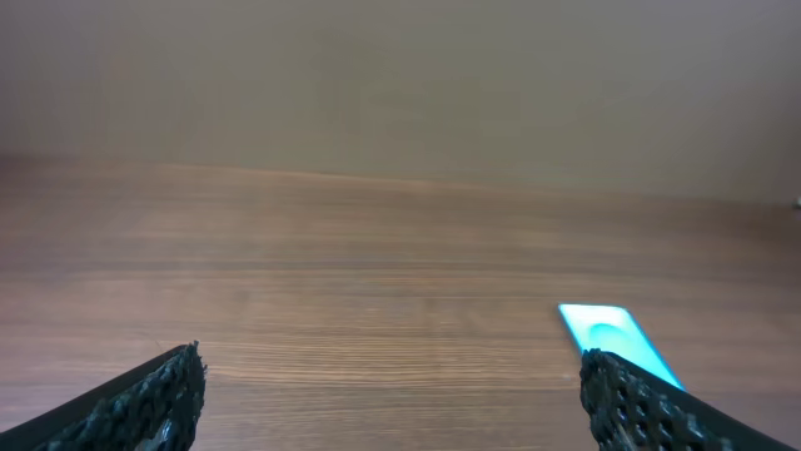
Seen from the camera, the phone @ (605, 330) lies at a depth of 36.9 cm.
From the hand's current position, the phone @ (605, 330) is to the right.
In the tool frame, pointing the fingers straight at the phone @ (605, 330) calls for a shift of 18.7 cm right and 17.5 cm down.
